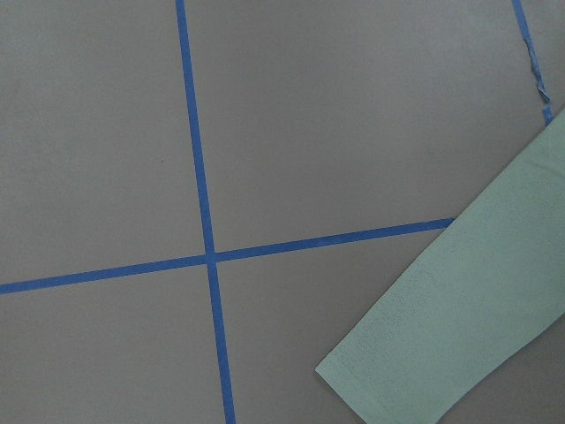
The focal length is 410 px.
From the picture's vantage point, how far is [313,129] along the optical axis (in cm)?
46.0

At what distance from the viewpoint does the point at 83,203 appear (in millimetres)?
442

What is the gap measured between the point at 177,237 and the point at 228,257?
0.06 meters

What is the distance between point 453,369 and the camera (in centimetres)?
42.2

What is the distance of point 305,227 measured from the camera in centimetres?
44.3

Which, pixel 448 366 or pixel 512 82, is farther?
pixel 512 82

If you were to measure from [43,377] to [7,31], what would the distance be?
1.276ft

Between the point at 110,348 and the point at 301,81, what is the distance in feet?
1.16

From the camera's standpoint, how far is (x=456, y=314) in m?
0.43

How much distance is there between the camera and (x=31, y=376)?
41.3 cm

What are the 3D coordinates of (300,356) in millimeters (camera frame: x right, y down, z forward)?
(18, 146, 422)

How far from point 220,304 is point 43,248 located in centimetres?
19.6

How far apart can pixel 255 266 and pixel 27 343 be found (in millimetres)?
245

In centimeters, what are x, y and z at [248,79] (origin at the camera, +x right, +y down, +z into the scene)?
(-3.9, -15.4, 46.8)

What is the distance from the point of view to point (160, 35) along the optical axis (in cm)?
47.4

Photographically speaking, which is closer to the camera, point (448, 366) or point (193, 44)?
point (448, 366)

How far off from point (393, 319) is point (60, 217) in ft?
1.21

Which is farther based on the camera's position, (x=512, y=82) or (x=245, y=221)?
(x=512, y=82)

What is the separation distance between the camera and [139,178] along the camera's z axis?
44.7 centimetres

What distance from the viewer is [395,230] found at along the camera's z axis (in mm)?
444

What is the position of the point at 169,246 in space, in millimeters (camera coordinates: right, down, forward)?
(-121, 34, 437)
